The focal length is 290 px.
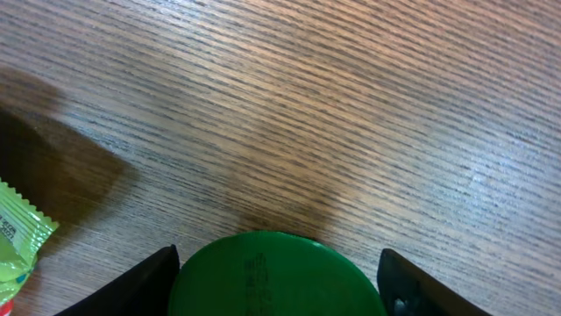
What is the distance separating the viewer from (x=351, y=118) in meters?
0.103

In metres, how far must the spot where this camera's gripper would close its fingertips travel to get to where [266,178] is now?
0.032

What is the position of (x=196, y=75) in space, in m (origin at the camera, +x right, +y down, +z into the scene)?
(-0.029, -0.029, 0.102)

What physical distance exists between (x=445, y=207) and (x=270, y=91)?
0.082 meters

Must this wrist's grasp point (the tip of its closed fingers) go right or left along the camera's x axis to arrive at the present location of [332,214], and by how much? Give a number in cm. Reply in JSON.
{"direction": "right", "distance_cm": 2.2}

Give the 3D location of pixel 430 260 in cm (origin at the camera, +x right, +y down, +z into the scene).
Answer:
(6.5, 4.4, 11.9)

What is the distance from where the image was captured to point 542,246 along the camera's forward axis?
4.50 inches

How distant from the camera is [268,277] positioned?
0.085m

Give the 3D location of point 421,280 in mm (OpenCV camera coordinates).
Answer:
(35, 30, 69)

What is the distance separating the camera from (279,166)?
0.110 m

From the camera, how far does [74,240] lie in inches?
4.97

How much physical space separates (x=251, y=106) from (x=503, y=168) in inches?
3.82

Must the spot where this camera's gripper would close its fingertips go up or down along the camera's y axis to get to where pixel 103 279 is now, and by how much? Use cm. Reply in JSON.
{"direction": "down", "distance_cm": 2.3}

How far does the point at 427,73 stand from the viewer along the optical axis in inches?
3.83

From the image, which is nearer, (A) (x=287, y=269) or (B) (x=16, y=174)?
(A) (x=287, y=269)

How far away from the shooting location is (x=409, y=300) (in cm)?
7.3

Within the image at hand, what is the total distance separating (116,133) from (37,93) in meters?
0.032

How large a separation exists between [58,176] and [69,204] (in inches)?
0.50

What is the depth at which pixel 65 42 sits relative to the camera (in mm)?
101

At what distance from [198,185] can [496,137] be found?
11.4 centimetres

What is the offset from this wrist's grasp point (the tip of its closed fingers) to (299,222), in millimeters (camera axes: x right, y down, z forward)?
(9, -8, 22)

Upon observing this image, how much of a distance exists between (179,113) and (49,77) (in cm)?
5.0

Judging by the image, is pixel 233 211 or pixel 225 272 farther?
pixel 233 211

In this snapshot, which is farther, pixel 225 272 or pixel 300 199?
pixel 300 199

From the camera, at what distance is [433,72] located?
97 millimetres
